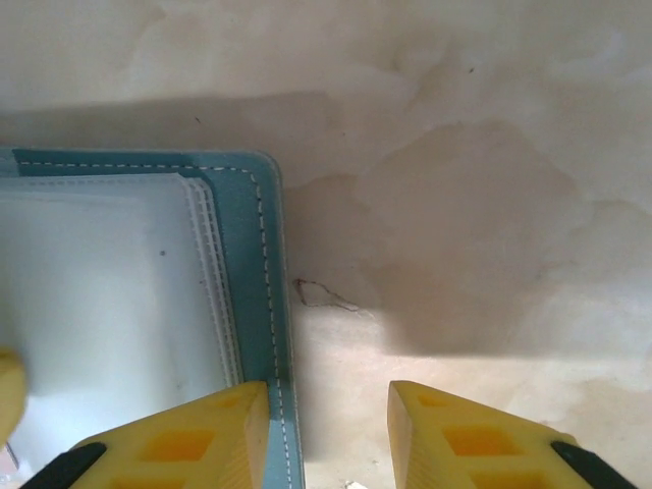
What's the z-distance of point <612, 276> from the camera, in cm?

9.2

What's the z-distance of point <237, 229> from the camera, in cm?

8.3

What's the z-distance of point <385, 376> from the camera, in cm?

10.8

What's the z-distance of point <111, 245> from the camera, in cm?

8.1

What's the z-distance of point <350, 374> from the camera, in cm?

10.8

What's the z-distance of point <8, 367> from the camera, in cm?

8.6

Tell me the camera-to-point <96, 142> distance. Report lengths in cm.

8.7

